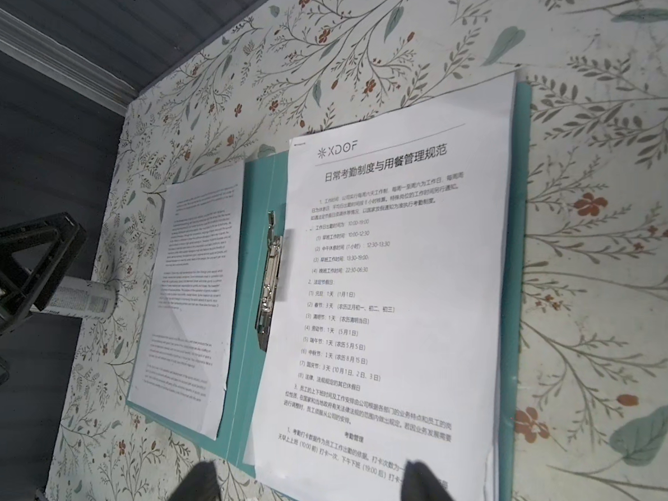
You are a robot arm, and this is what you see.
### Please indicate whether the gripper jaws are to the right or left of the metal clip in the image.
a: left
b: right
b

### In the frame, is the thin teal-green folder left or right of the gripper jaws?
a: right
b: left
b

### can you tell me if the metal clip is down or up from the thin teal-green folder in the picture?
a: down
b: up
a

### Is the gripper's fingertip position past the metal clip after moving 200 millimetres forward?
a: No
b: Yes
a

